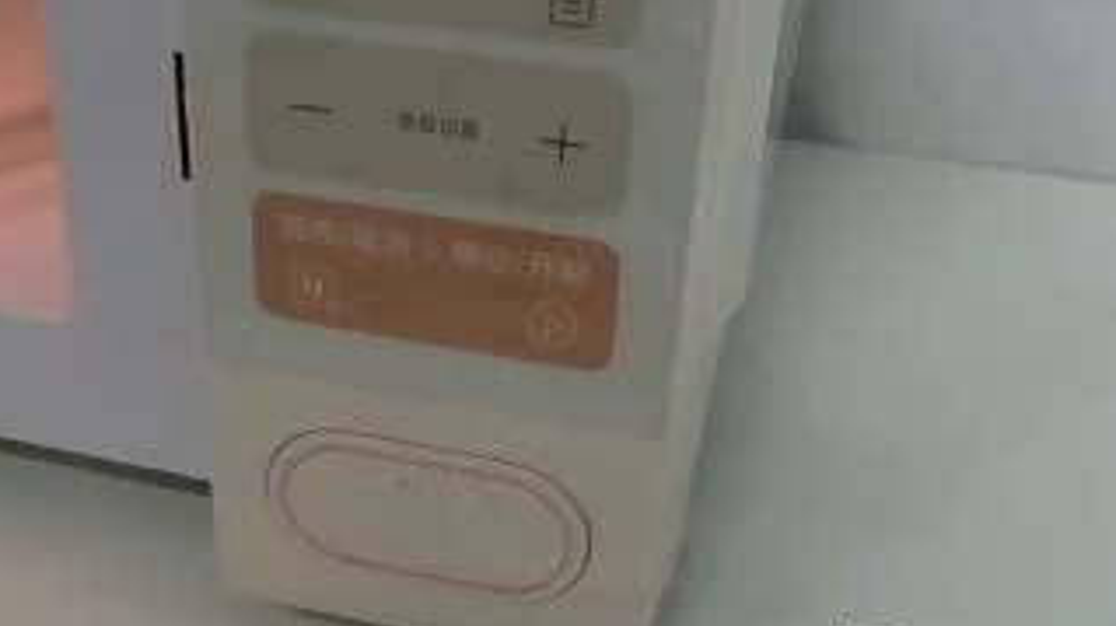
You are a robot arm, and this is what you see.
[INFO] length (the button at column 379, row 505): 6 cm
